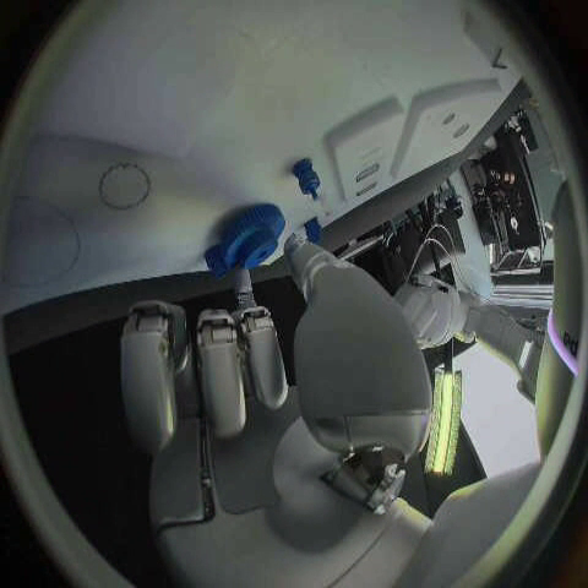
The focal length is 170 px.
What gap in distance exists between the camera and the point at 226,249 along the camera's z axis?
12.2 cm

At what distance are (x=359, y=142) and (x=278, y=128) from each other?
0.188 feet

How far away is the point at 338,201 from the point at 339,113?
0.12m

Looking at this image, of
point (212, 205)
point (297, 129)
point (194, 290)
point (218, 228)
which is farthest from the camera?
point (194, 290)

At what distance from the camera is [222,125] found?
0.05m

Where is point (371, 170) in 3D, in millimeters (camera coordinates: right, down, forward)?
(76, -92, 127)

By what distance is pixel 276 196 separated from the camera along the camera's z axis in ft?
0.39

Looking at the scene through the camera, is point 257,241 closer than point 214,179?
No

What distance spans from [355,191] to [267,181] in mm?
111

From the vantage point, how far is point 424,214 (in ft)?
1.73

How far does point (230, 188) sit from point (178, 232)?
44mm

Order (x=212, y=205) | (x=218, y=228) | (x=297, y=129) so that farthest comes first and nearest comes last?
1. (x=218, y=228)
2. (x=212, y=205)
3. (x=297, y=129)

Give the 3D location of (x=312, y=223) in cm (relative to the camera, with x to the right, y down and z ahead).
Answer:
(2.9, -7.0, 19.6)

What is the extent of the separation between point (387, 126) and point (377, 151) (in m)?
0.02

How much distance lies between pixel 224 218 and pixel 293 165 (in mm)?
57

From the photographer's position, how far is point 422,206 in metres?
0.53

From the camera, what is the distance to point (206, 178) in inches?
2.78

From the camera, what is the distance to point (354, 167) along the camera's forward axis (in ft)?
0.37

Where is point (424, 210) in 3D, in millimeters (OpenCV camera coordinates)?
(562, -280, 521)

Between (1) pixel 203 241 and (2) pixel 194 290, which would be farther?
(2) pixel 194 290

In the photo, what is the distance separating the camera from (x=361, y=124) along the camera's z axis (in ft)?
0.24

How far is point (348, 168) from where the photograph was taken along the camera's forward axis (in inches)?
4.36

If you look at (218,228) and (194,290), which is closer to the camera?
(218,228)
